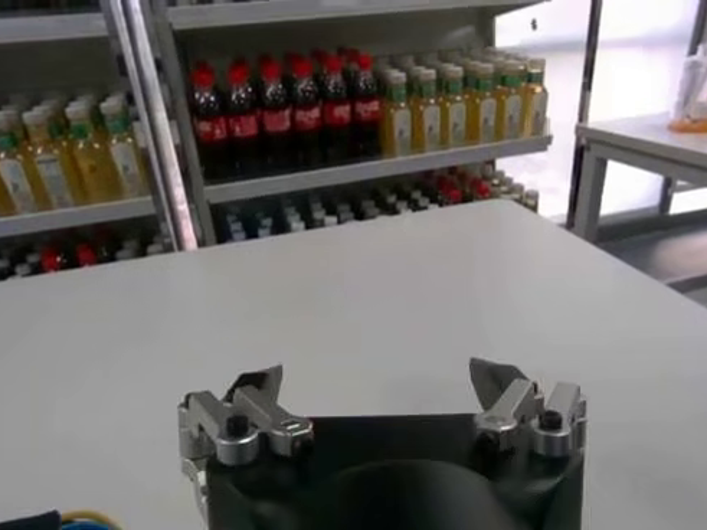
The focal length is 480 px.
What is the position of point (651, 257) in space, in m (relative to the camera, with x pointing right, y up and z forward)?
(1.326, 0.035, 2.071)

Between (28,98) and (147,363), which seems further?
(28,98)

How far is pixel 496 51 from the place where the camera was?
4.262 ft

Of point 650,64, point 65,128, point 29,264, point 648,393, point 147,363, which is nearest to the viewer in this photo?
point 648,393

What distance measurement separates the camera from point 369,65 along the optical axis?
1.078 m

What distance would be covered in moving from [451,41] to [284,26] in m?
0.509

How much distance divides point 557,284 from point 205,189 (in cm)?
81.4

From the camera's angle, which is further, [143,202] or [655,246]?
[655,246]

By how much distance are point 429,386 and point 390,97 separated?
2.982 feet

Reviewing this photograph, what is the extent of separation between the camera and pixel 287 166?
3.681ft

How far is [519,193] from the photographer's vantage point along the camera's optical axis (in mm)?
1317

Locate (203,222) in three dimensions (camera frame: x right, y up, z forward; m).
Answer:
(-0.331, 0.094, 1.067)

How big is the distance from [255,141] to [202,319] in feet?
2.356

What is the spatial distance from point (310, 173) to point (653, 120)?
2.608 ft

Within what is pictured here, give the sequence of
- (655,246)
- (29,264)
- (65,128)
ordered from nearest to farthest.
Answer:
(65,128)
(29,264)
(655,246)

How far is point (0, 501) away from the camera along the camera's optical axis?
0.282 m

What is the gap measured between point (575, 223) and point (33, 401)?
115.3 cm

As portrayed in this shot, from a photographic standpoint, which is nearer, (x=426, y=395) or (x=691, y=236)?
(x=426, y=395)

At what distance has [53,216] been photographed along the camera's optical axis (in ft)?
3.299

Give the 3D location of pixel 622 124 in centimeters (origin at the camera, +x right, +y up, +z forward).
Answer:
(60.1, 31.3, 104.4)

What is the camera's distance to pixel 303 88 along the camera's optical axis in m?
1.062

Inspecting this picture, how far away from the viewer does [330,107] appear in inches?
42.75

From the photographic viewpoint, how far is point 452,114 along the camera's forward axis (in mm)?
1155
